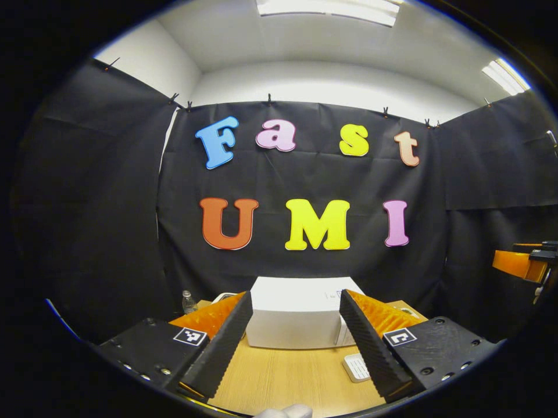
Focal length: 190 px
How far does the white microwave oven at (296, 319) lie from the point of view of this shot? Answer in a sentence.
In camera coordinates, the white microwave oven at (296, 319) has a depth of 43.3 cm.
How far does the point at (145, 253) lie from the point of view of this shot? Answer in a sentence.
In camera coordinates, the point at (145, 253) has a depth of 72.2 cm.
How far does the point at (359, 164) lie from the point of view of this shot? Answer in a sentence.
In camera coordinates, the point at (359, 164) has a depth of 92.0 cm.
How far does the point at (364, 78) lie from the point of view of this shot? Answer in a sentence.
In camera coordinates, the point at (364, 78) has a depth of 99.6 cm.
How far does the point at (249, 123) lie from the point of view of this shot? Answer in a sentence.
In camera coordinates, the point at (249, 123) has a depth of 93.4 cm.
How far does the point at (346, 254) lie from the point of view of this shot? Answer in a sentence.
In camera coordinates, the point at (346, 254) has a depth of 89.1 cm.
